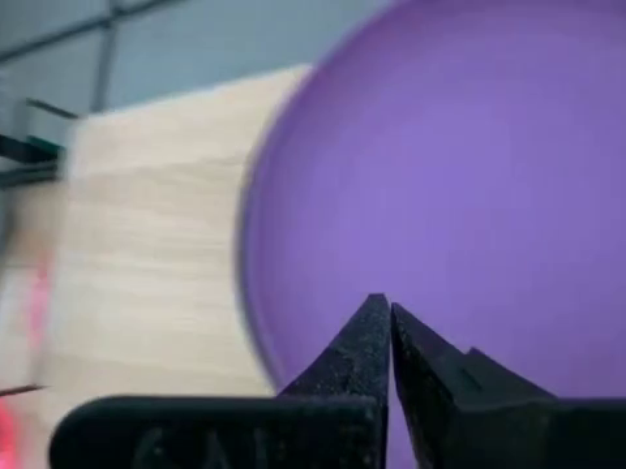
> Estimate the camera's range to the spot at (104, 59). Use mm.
2018 mm
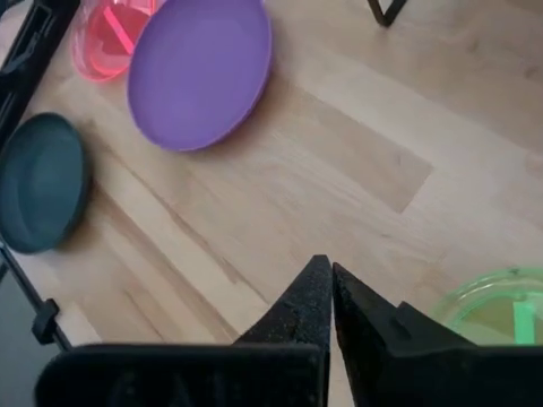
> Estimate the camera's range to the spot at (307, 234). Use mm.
343 mm
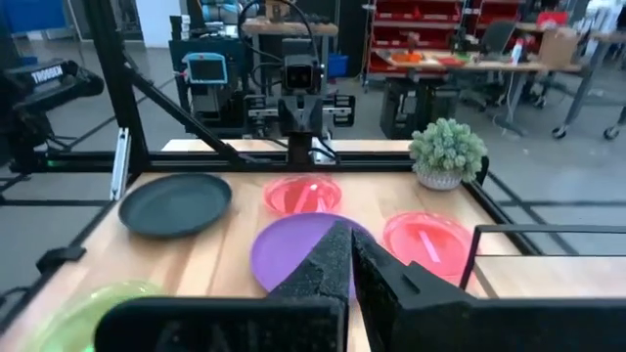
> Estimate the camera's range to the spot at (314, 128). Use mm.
503 mm
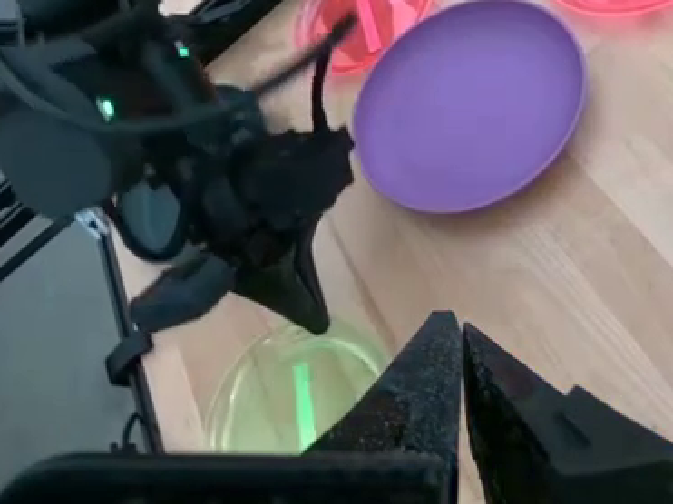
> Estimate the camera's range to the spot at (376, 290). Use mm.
469 mm
